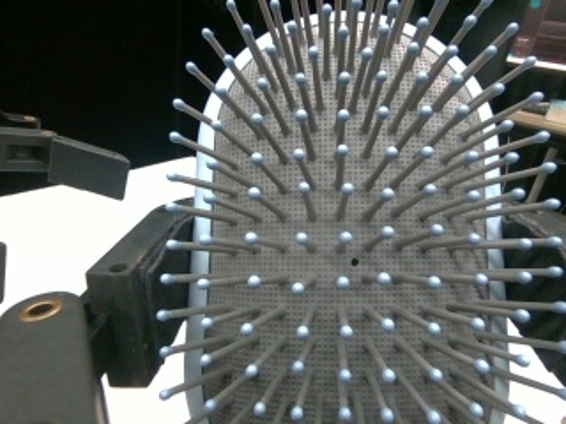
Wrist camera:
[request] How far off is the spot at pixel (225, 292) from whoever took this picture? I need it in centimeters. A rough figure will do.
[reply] 8 centimeters
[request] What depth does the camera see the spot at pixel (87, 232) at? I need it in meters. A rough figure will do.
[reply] 0.39 meters
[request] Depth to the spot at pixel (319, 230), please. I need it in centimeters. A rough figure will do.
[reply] 8 centimeters
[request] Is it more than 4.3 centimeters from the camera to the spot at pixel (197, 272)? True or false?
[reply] true
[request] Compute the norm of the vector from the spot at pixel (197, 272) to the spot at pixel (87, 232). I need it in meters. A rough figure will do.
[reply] 0.35 meters
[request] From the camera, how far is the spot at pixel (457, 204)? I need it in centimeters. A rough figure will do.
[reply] 8 centimeters
